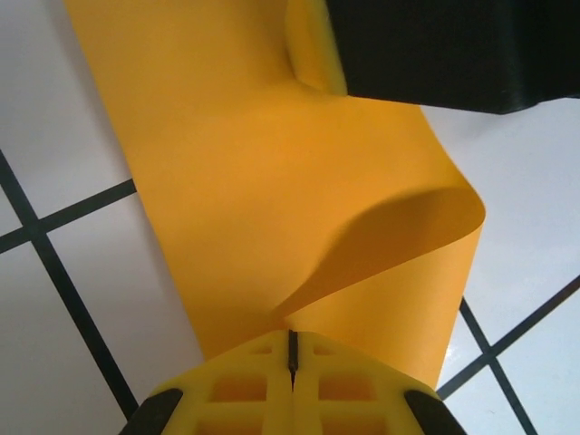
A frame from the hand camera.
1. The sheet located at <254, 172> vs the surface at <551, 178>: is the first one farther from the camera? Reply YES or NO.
NO
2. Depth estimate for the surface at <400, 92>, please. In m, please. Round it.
0.07 meters
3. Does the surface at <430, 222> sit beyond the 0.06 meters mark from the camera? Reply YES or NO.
YES
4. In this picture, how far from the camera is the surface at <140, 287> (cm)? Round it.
10 centimeters
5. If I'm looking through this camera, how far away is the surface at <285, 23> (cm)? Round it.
11 centimeters
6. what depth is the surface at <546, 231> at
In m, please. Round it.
0.13 meters
